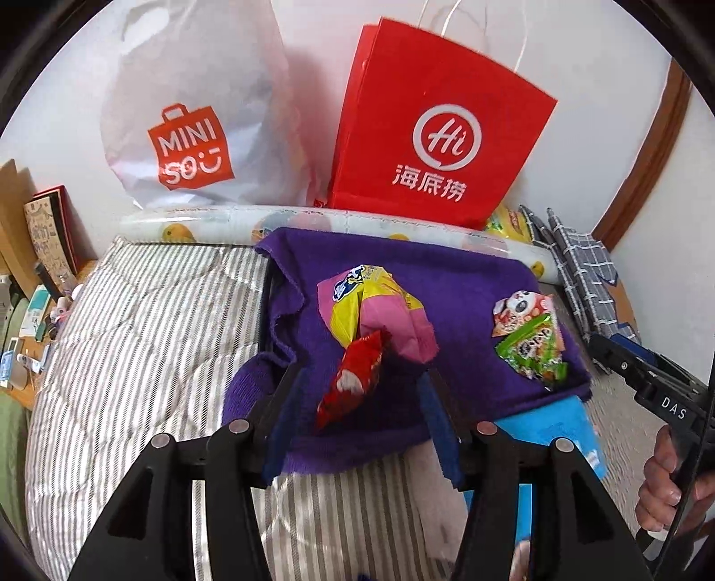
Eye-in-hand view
By what amount is the red Hi paper bag @ (434, 130) deeper than the pink-and-yellow packet @ (380, 309)?
Answer: 7.2 centimetres
Tell me the distance from the viewpoint to the green packet @ (532, 349).
Answer: 23.5 centimetres
Estimate how far the red Hi paper bag @ (434, 130) lies from pixel (395, 138) in the physical scene.
Answer: 4.6 centimetres
